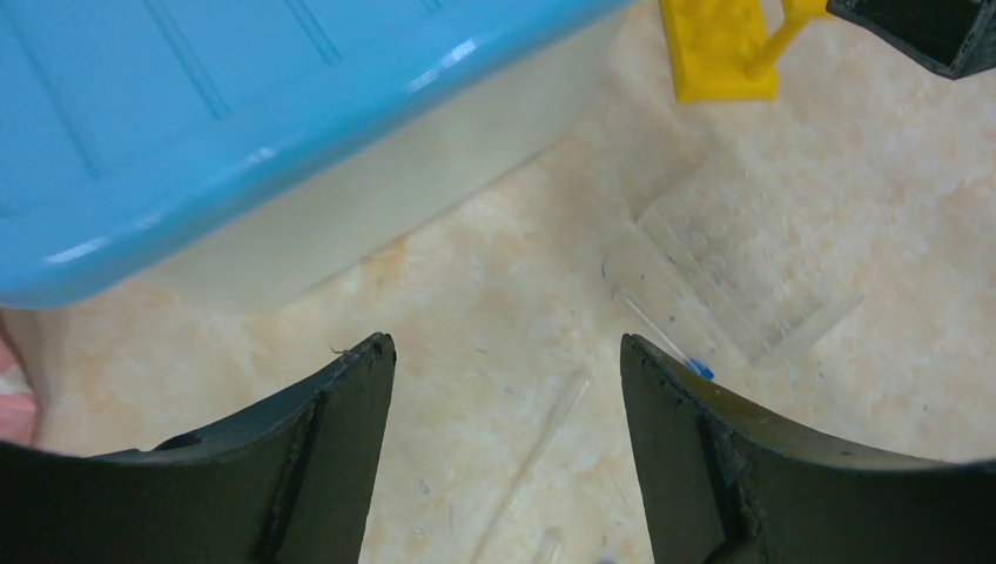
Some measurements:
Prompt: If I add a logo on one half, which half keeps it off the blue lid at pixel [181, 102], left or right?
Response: Right.

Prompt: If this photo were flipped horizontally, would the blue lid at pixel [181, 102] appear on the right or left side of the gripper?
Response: Right.

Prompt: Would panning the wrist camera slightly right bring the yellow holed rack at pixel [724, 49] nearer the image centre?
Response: Yes.

